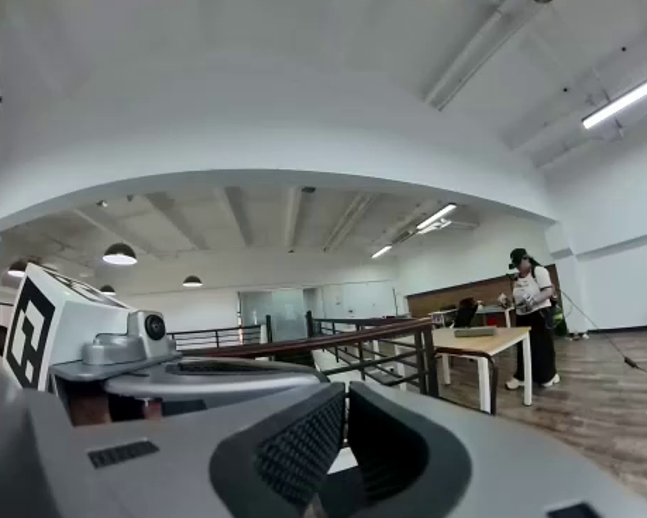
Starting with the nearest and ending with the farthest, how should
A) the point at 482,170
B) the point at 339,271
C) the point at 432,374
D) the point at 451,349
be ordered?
the point at 451,349 < the point at 432,374 < the point at 482,170 < the point at 339,271

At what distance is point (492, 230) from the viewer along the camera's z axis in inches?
164.48

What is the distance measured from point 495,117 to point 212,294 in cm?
827.4

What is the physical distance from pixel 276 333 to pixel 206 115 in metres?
7.088

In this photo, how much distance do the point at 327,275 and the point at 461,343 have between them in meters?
6.092

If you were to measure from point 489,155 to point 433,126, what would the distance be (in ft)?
3.300

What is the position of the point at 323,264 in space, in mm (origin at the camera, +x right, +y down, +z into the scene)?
(-3, 197, 7524)

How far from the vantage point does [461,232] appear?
510.0cm

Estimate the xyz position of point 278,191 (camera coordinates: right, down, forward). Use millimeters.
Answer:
(-970, -1452, 4499)

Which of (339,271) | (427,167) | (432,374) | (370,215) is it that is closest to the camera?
(432,374)

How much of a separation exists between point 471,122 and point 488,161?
27.59 inches

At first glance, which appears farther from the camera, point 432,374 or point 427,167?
point 427,167

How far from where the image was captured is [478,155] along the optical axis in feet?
7.219

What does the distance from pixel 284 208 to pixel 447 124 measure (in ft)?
12.834

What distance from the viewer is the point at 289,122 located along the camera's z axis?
5.364 feet

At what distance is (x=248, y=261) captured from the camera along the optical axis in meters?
7.065

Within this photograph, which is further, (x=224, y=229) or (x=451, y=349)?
(x=224, y=229)

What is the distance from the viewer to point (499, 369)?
2.185 metres

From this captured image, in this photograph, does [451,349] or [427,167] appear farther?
[427,167]

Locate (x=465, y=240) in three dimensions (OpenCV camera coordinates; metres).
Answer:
(3.770, -0.561, 4.987)

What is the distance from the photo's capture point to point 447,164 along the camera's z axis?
196.1cm

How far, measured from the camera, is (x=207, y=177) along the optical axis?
1449mm

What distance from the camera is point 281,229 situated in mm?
6370
